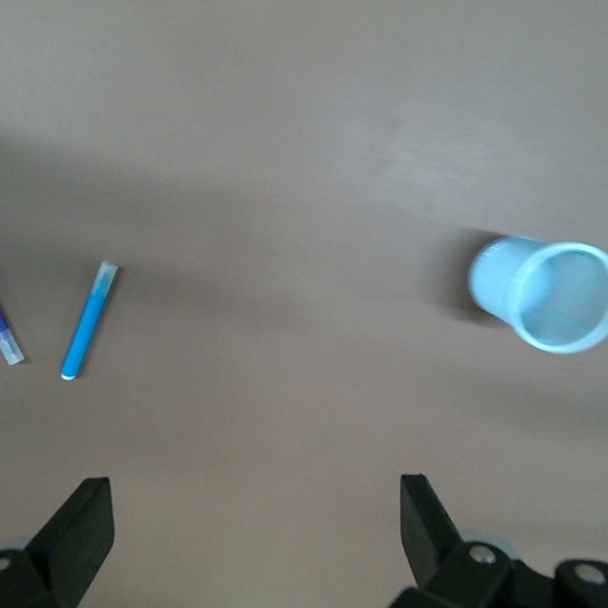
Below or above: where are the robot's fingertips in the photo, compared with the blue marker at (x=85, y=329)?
The robot's fingertips appear below the blue marker at (x=85, y=329) in the photo.
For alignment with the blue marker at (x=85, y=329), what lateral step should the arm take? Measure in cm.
From here, 18.9 cm to the left.
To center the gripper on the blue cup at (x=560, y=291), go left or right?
Right, no doubt.
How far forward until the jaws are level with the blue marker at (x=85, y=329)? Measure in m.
0.328 m in the pointing direction.
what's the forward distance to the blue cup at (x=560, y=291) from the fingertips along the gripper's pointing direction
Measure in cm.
About 30.0 cm along the axis.
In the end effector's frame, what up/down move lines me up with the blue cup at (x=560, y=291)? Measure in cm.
Move 3.8 cm up.
